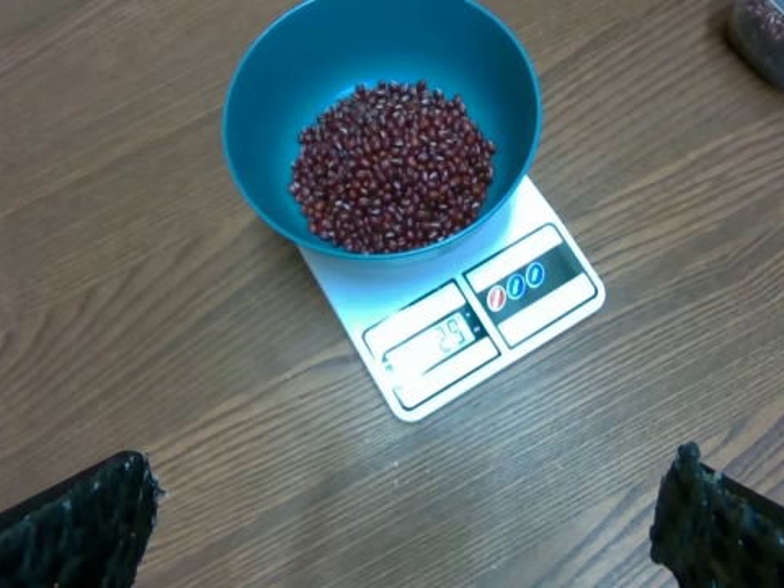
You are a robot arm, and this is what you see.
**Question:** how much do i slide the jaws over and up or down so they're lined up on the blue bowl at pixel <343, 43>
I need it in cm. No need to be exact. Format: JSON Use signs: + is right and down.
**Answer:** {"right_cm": -4, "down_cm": -7}

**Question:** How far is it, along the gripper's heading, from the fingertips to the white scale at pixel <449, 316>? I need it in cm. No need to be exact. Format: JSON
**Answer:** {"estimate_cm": 22}

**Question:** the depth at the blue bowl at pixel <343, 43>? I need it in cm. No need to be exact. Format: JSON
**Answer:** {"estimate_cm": 32}

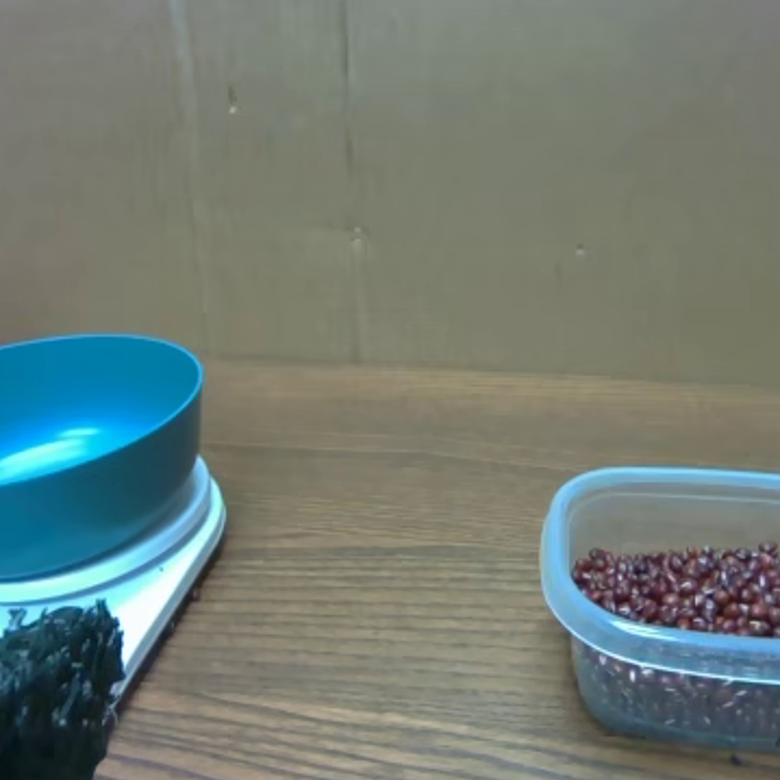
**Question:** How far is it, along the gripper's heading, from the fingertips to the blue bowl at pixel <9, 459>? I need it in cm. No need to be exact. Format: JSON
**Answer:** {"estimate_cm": 28}

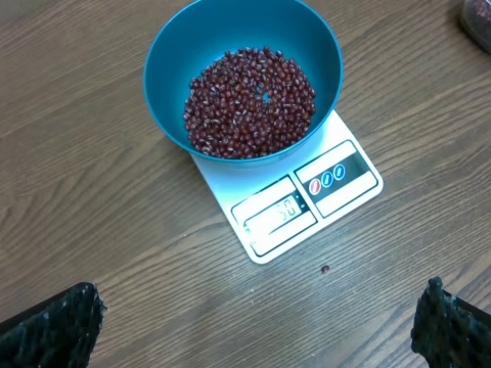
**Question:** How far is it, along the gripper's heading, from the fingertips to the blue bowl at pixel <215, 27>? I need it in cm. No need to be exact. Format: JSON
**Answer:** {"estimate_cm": 29}

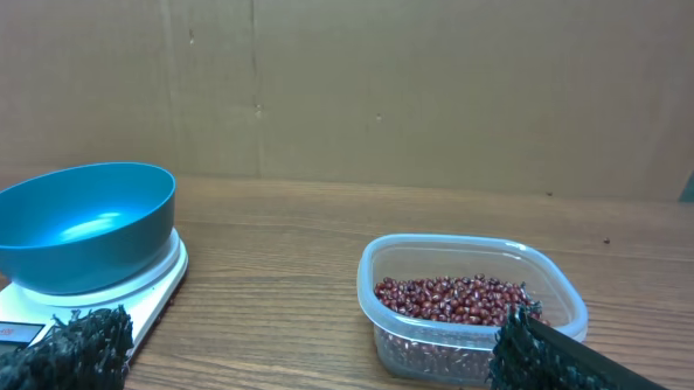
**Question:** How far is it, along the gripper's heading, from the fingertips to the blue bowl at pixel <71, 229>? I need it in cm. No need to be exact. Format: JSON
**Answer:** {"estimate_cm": 28}

